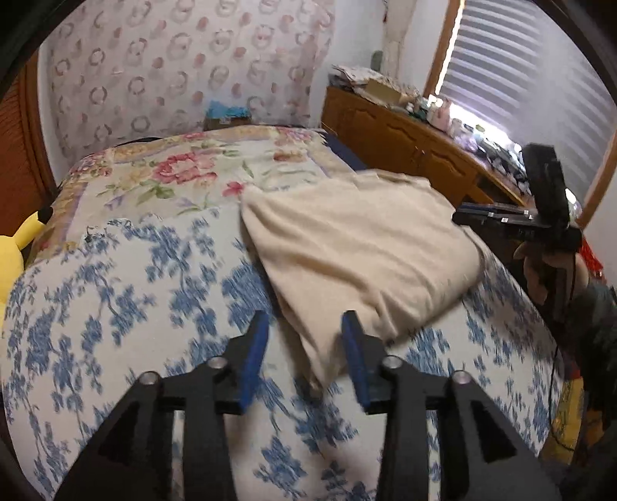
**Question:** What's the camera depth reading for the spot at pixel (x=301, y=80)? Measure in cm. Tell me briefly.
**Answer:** The range from the camera to the spot at pixel (x=301, y=80) is 157.4 cm.

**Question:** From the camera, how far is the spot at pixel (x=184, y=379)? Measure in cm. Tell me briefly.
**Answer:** The range from the camera to the spot at pixel (x=184, y=379) is 6.6 cm.

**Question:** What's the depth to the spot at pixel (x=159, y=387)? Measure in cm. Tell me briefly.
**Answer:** The spot at pixel (x=159, y=387) is at a depth of 6.0 cm.

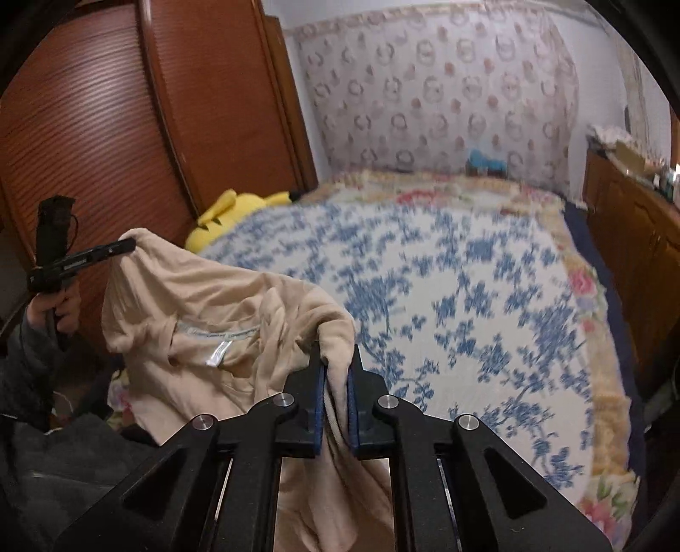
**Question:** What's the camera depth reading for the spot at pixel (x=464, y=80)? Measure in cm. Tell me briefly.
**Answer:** The range from the camera to the spot at pixel (x=464, y=80) is 132.0 cm.

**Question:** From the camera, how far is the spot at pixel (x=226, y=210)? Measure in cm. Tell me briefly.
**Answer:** The range from the camera to the spot at pixel (x=226, y=210) is 94.3 cm.

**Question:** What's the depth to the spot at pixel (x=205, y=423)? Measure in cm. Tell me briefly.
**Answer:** The spot at pixel (x=205, y=423) is at a depth of 6.1 cm.

